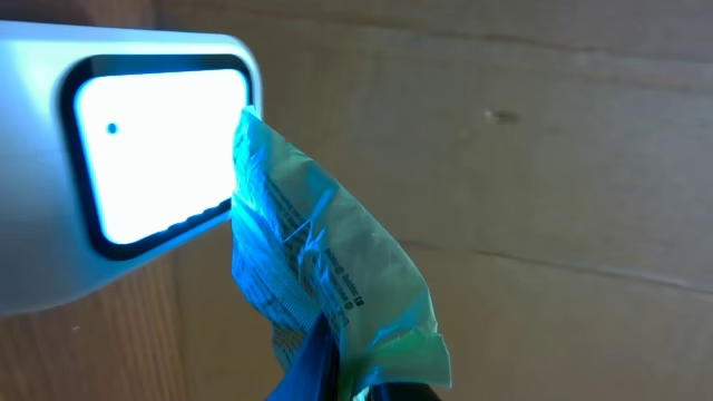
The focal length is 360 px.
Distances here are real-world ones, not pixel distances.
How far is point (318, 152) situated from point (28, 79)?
163 millimetres

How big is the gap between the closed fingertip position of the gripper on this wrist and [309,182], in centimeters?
4.2

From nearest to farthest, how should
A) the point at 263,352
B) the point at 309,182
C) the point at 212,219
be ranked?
the point at 309,182 < the point at 212,219 < the point at 263,352

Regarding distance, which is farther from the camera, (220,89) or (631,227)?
(631,227)

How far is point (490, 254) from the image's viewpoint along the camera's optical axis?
252 millimetres

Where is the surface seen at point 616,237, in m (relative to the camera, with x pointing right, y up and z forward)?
(0.173, -0.026, 0.236)

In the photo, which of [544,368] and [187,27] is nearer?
[187,27]

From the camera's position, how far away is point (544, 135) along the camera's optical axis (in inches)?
8.71

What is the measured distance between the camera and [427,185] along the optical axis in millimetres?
242

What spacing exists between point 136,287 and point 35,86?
0.581 feet

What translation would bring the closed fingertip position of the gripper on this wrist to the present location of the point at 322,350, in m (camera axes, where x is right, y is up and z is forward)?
(-0.006, 0.005, -0.024)

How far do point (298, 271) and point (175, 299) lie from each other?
235 mm

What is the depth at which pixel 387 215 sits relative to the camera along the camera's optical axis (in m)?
0.252

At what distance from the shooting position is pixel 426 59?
0.711 feet

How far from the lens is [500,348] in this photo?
276mm

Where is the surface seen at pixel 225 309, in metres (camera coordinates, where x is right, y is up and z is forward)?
(-0.105, -0.091, 0.296)

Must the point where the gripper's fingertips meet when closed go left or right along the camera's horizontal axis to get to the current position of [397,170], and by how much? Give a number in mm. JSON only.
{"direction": "right", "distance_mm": 29}

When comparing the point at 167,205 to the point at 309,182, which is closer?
the point at 309,182

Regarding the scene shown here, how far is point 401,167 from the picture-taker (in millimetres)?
240

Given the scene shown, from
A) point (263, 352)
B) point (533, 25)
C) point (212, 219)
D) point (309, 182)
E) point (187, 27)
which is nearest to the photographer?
point (309, 182)

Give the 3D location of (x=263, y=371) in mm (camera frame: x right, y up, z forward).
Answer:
(-79, -151, 314)

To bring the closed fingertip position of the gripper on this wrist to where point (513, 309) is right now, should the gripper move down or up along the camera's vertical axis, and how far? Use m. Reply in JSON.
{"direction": "down", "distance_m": 0.046}

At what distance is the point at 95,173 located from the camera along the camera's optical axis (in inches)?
4.45

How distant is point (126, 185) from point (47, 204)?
0.023 metres

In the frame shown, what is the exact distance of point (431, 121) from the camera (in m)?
0.228

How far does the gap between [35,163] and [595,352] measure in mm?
339

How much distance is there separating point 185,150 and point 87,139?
1.38 inches
